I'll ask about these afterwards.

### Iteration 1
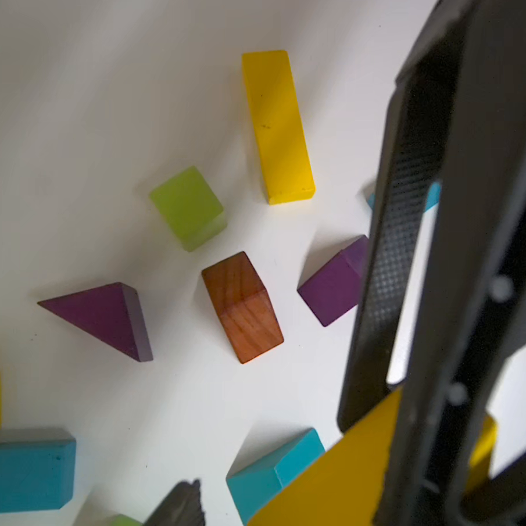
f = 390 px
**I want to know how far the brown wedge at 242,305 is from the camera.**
approx. 21.1cm


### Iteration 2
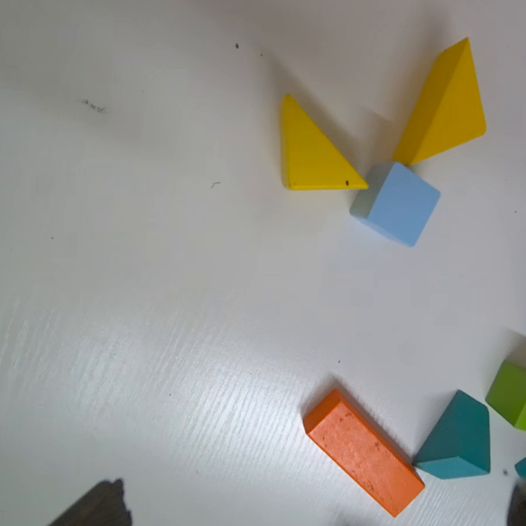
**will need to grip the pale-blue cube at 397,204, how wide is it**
approx. 3.3cm

